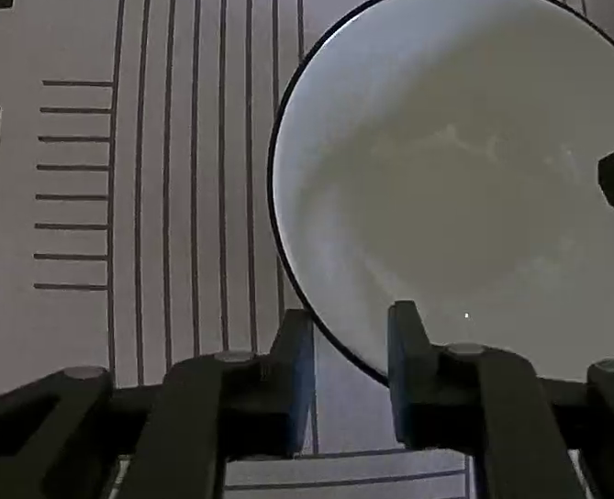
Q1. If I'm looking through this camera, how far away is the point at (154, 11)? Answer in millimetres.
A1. 251 mm

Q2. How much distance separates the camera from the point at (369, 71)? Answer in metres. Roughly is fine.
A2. 0.19 m

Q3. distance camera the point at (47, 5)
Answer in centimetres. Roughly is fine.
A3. 24 cm

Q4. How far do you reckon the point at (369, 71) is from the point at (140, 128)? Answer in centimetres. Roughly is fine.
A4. 10 cm

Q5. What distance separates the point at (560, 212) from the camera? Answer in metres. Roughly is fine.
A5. 0.20 m

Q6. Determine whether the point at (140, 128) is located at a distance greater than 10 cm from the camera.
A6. yes

